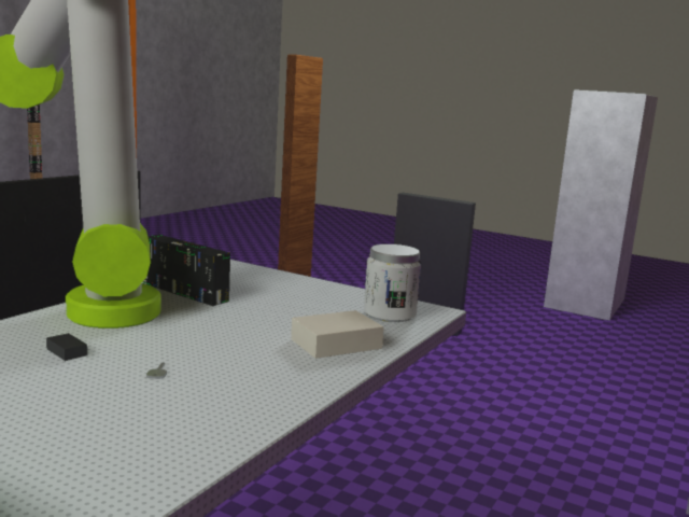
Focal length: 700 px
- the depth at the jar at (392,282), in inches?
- ~44.2 in
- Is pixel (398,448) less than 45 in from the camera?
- no
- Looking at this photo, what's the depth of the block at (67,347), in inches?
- ~35.7 in
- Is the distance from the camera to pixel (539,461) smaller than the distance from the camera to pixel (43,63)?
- no
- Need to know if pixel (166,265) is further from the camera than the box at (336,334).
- yes
